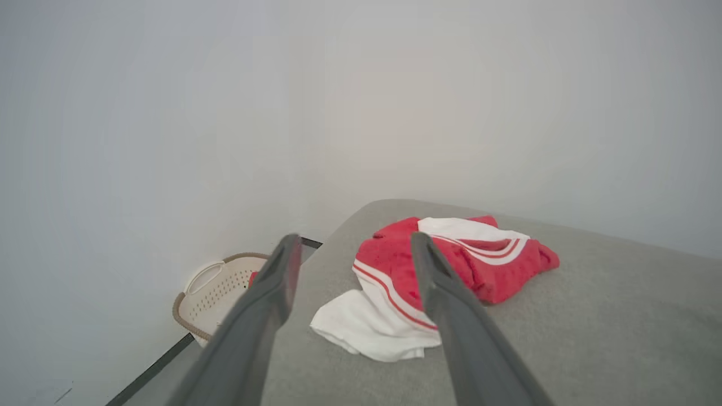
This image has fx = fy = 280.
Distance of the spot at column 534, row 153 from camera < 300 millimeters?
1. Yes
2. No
2.
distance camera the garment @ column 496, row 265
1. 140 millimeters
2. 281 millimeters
2.
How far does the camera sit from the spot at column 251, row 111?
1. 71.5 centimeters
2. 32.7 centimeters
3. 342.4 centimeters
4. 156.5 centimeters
1.
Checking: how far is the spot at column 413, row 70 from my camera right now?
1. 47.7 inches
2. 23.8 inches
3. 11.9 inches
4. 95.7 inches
2.
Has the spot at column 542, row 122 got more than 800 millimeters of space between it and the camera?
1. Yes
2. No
2.
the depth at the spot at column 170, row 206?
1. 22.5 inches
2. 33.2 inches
1.
